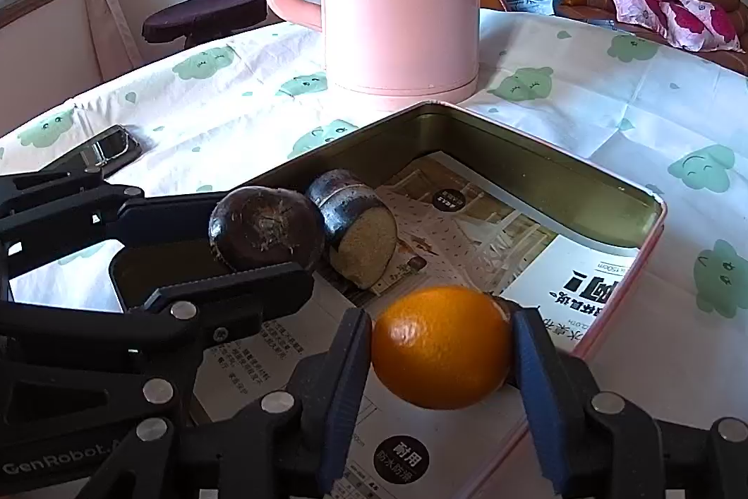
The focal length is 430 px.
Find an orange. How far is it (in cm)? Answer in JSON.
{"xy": [442, 341], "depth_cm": 10.7}
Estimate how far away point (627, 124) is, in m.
0.332
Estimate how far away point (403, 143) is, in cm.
25.2
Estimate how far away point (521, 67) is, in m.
0.391
